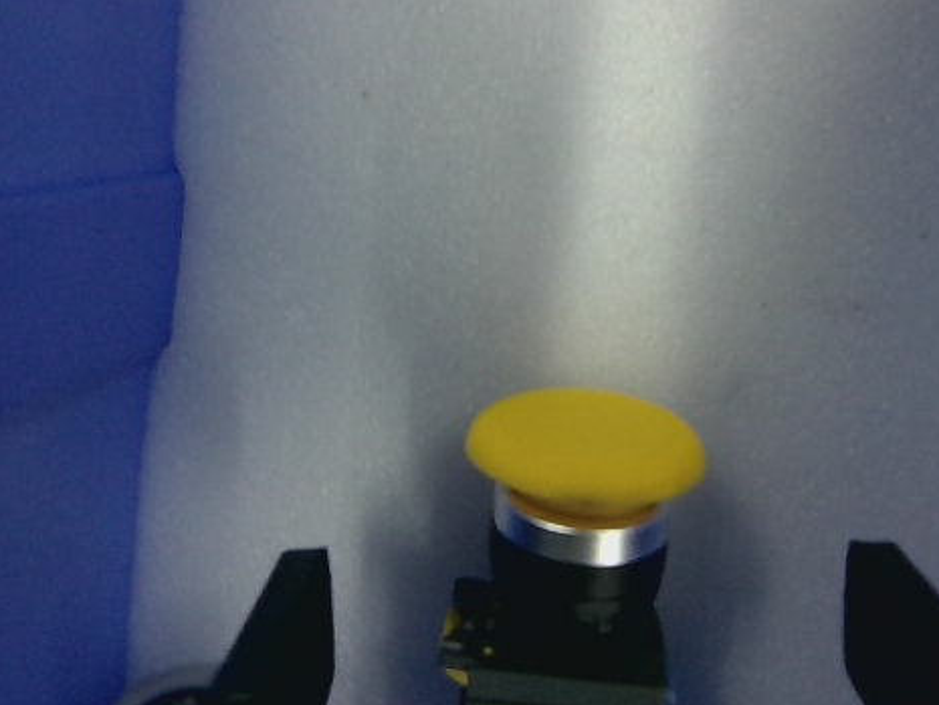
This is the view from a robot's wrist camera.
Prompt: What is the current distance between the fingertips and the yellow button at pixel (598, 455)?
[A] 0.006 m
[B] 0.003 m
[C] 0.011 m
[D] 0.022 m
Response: D

